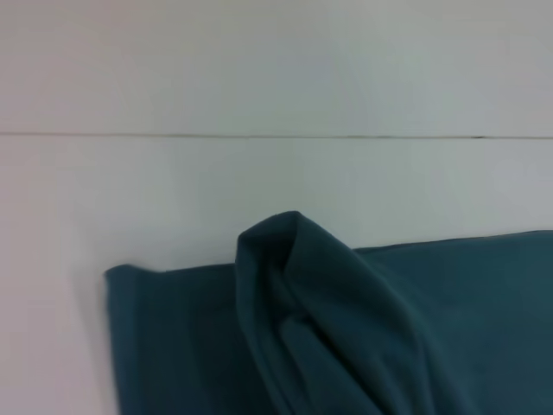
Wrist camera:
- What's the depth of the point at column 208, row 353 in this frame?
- ~252 mm
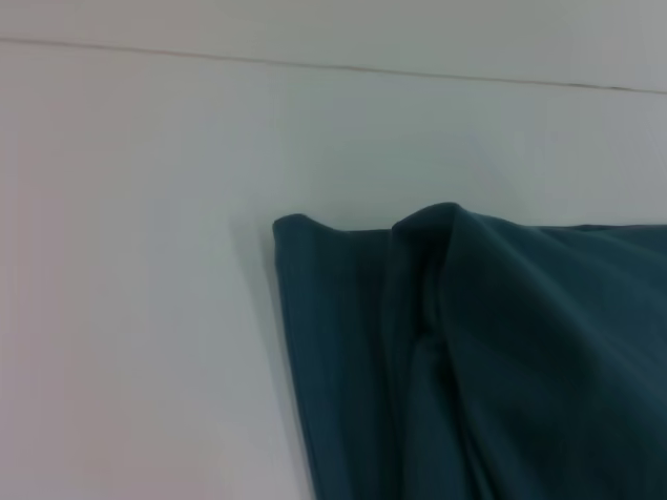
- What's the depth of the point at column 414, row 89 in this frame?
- ~325 mm
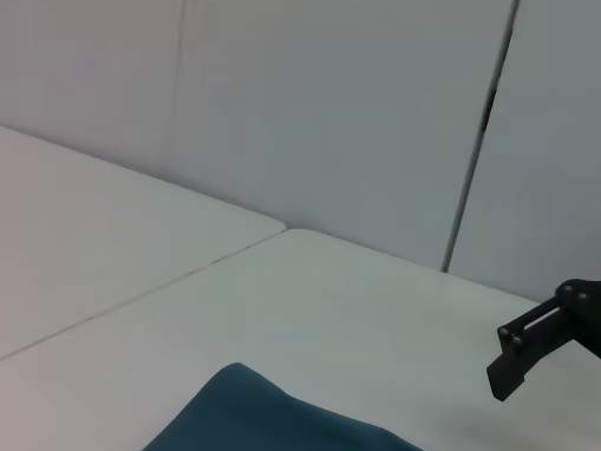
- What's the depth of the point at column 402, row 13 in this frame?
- ~767 mm
